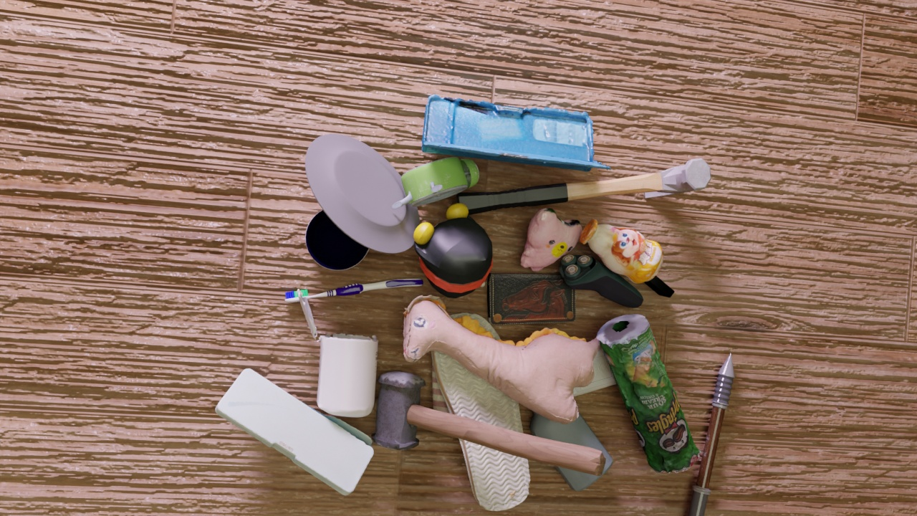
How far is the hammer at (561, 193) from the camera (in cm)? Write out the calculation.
Edge pixels: (468, 209), (710, 172)
True size parallel to the image plane ~ 33.3 cm
Size in the image = sqrt((710 - 468)**2 + (209 - 172)**2) = 245 px
Focal length ~ 660 px
Distance = focal length * true size / size in the image = 660 * 33.3 / 245 = 89.7 cm
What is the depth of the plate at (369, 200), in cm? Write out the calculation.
Edge pixels: (311, 143), (413, 245)
True size parallel to the image plane ~ 18.1 cm
Size in the image = sqrt((413 - 311)**2 + (245 - 143)**2) = 144 px
Distance = focal length * true size / size in the image = 660 * 18.1 / 144 = 83.0 cm
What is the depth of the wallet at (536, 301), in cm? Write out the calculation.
Edge pixels: (488, 298), (574, 298)
True size parallel to the image plane ~ 12.2 cm
Size in the image = 574 - 488 = 86 px
Distance = focal length * true size / size in the image = 660 * 12.2 / 86 = 93.6 cm
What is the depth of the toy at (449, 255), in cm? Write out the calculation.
Edge pixels: (422, 222), (464, 295)
True size parallel to the image plane ~ 11.2 cm
Size in the image = sqrt((464 - 422)**2 + (295 - 222)**2) = 84 px
Distance = focal length * true size / size in the image = 660 * 11.2 / 84 = 88.0 cm
